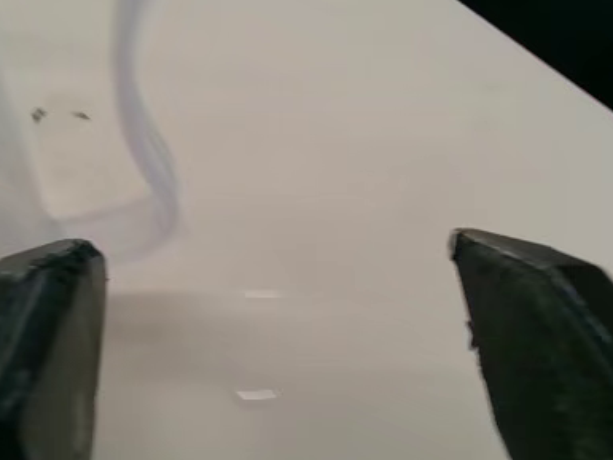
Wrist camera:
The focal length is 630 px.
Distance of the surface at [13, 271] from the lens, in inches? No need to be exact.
3 in
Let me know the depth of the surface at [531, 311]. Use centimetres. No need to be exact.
7 cm
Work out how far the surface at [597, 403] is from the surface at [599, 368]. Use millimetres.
4 mm
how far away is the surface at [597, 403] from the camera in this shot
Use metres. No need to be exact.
0.06 m
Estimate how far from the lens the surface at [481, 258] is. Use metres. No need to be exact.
0.09 m
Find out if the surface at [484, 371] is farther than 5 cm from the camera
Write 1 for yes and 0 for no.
1
